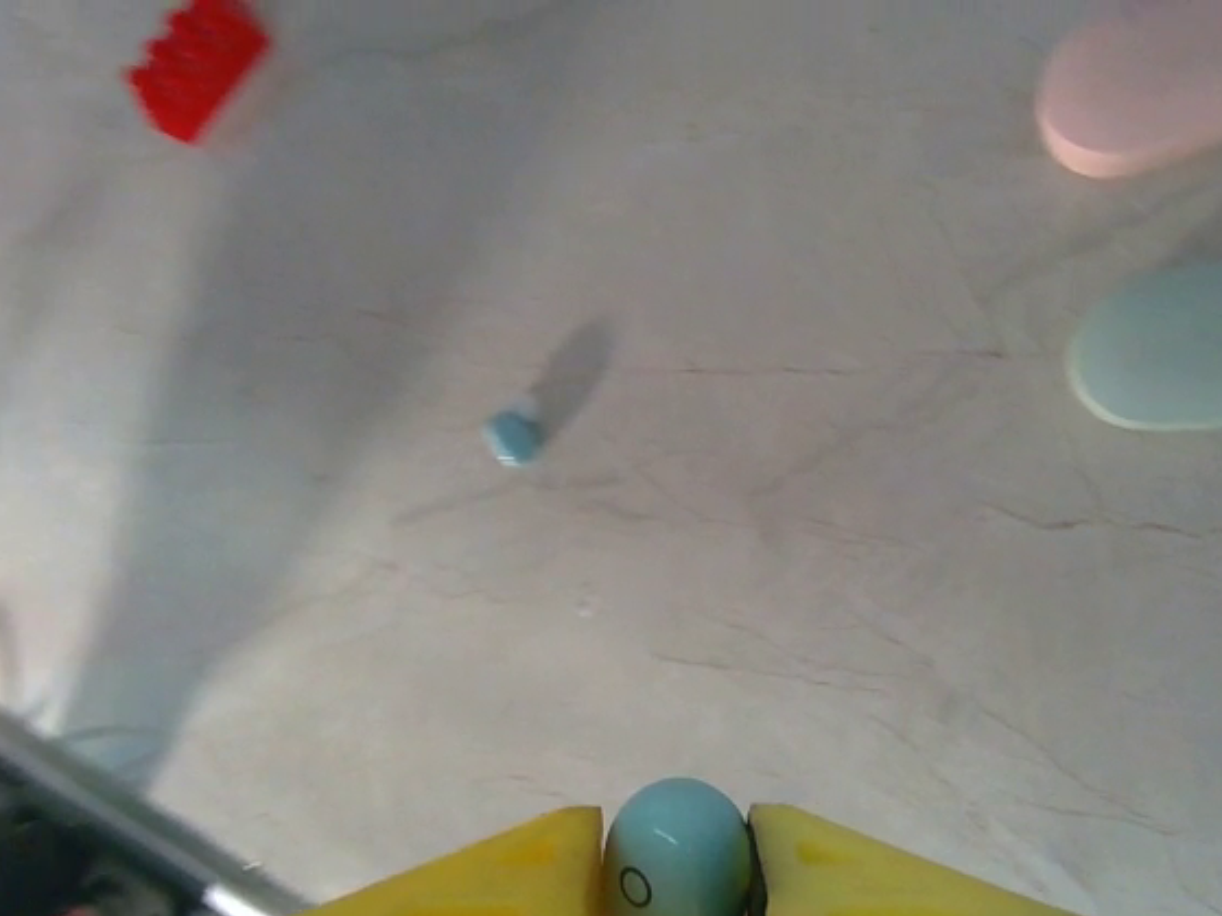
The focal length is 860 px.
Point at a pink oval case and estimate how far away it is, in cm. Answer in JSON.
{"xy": [1172, 75], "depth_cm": 21.6}
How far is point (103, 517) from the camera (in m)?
0.419
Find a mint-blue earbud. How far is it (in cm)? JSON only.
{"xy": [676, 877], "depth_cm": 8.2}
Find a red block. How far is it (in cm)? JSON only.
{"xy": [197, 62], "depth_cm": 37.0}
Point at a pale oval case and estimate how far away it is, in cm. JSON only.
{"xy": [1207, 342], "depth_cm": 21.2}
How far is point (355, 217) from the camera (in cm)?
35.7
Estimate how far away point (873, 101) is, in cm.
27.2
